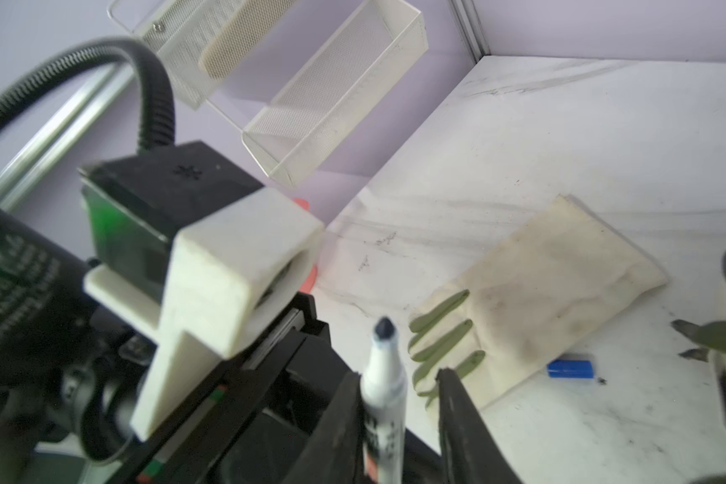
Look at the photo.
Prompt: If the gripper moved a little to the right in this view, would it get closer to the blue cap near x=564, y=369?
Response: yes

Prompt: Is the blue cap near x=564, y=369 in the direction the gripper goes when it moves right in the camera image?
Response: yes

